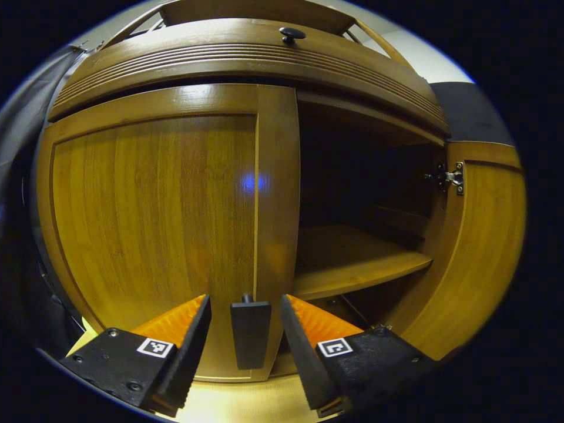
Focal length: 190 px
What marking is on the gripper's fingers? Black-and-white square fiducial tags
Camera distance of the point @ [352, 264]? 24.0 centimetres
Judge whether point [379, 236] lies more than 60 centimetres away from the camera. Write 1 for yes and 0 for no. 0
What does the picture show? A wide-angle view of a wooden cabinet with its left door closed and right door open, with a two-fingered gripper in front of it.
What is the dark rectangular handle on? The closed left cabinet door
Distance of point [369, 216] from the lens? 42.7 centimetres
